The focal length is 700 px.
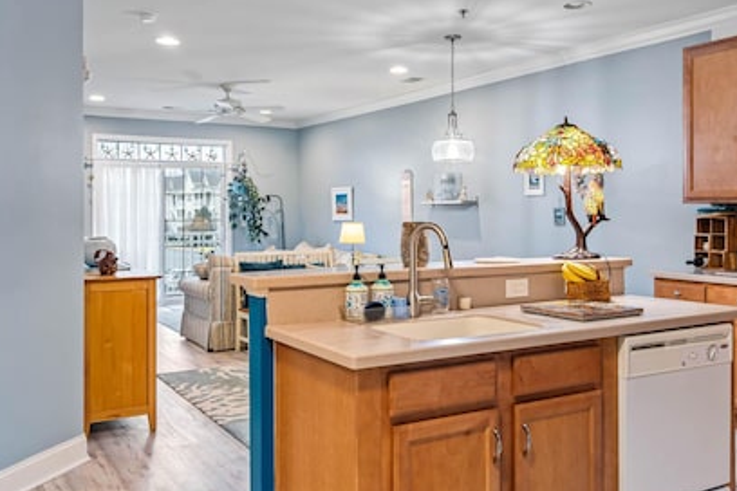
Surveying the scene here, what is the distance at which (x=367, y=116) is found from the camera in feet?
28.5

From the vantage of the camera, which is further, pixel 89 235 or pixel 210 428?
pixel 89 235

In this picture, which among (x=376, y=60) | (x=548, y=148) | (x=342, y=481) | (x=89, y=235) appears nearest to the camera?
(x=342, y=481)

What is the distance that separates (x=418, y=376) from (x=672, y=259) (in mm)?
3625

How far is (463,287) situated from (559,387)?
64cm

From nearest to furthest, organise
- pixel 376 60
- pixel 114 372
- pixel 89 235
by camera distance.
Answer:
pixel 114 372, pixel 376 60, pixel 89 235

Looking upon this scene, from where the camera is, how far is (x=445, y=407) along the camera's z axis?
2.11 metres

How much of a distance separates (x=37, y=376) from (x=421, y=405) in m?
2.25

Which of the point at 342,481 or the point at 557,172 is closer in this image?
the point at 342,481

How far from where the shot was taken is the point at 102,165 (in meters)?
9.07

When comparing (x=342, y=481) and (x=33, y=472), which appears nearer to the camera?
(x=342, y=481)

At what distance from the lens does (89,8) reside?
4656mm

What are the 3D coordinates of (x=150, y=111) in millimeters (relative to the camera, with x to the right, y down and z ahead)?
(-2806, -1743, 9100)

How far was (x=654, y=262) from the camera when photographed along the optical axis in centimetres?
514

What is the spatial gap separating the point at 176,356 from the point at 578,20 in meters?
4.45

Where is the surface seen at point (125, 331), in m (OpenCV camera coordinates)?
(-1.41, 0.50, 4.12)

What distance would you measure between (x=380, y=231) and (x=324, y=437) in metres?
6.52

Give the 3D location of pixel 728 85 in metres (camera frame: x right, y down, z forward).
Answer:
(2.25, -1.00, 4.26)

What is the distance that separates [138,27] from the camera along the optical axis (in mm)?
5139

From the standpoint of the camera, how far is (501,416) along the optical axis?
87.3 inches

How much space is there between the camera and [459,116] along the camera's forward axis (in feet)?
23.3

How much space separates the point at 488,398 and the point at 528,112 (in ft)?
14.7

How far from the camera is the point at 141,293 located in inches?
164
